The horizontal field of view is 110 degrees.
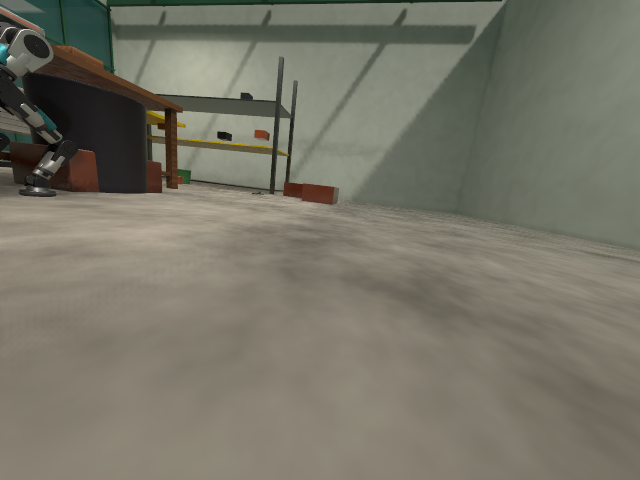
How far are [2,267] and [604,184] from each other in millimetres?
3573

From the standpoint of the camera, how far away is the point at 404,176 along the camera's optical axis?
17.560 feet

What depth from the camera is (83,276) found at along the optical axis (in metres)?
0.33

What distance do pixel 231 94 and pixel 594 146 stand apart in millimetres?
6651

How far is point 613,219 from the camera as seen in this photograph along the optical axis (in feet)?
6.45

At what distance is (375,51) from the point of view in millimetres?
4988

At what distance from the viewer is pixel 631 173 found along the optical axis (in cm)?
188.6

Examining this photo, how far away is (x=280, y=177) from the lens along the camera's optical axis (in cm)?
591.8

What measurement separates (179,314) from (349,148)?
5741mm

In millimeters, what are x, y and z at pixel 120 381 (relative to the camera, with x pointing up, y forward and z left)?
(-110, 177, 155)

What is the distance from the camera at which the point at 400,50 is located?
16.067 ft

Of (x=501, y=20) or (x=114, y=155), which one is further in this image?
(x=501, y=20)

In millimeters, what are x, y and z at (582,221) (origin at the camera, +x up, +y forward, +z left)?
(182, 2238, -2578)

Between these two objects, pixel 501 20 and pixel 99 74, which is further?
pixel 501 20

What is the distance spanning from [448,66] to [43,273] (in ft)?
21.55

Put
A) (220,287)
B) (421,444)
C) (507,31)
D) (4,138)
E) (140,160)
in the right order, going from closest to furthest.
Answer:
(421,444) < (220,287) < (4,138) < (140,160) < (507,31)

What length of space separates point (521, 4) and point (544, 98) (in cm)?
240.8

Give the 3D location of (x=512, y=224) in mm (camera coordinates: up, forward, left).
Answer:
(222, 3260, -2753)

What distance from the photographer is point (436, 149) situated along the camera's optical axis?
5122 mm

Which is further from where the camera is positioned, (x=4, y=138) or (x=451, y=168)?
(x=451, y=168)

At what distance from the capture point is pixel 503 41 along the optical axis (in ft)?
14.24

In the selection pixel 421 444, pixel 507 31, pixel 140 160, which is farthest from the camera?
pixel 507 31

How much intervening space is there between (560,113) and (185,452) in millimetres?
4244
